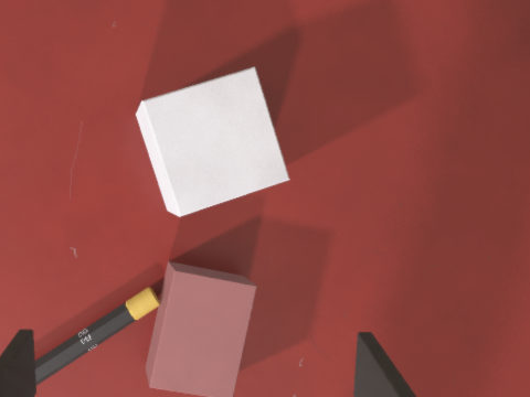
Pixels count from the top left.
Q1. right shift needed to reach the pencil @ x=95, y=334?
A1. Nope

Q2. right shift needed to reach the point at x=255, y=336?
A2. Yep

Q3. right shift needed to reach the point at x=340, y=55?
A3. Yep

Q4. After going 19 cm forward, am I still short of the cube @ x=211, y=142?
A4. Nope

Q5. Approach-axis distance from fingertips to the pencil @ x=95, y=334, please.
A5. Around 0.109 m

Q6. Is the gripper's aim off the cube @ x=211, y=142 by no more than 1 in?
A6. Nope

